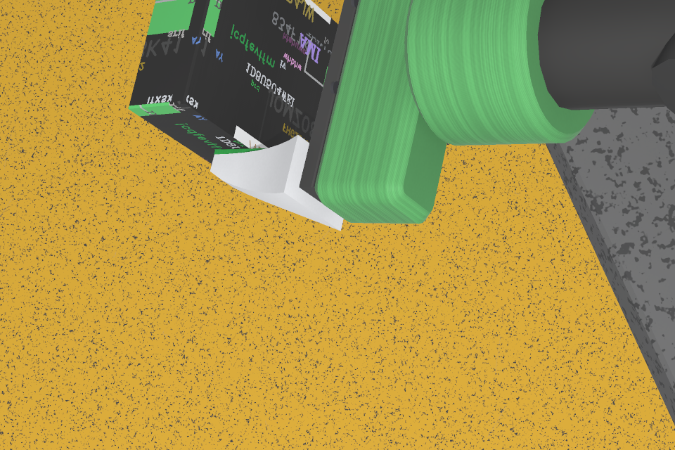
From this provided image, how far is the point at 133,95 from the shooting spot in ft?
1.683

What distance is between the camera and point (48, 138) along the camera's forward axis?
134.4 cm

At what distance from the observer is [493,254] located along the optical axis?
131.1 cm

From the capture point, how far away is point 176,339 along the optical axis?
1297 mm

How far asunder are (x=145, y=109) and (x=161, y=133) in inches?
33.06

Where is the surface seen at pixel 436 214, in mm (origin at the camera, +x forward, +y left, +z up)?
(1320, -91, 9)

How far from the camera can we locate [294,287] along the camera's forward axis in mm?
1306

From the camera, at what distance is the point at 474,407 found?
1.278 m

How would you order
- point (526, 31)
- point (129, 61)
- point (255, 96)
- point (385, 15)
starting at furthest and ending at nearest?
1. point (129, 61)
2. point (255, 96)
3. point (385, 15)
4. point (526, 31)

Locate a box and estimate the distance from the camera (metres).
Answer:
(233, 72), 0.521 metres

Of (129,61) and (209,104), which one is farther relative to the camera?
(129,61)

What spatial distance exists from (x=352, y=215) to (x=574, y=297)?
836 mm

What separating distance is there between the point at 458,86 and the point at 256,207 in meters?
0.872

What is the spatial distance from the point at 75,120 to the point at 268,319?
0.866 ft

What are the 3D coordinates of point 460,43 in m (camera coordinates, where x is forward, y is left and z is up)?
(0.456, -0.039, 0.058)

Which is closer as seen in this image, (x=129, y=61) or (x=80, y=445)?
(x=80, y=445)

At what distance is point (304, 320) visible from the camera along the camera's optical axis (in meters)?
1.299

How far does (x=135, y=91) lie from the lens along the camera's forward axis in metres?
0.513
